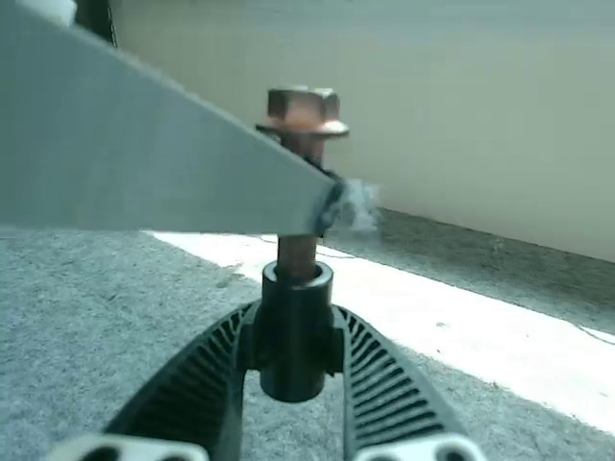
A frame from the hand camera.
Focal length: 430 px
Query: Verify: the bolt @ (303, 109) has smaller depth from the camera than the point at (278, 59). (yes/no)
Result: yes
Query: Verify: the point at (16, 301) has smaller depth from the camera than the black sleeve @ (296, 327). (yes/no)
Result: no
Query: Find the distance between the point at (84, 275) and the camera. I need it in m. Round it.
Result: 0.40 m
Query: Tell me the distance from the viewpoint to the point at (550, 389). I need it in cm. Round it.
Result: 28 cm
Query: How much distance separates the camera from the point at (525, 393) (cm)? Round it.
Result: 28 cm
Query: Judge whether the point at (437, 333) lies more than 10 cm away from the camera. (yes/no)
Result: yes
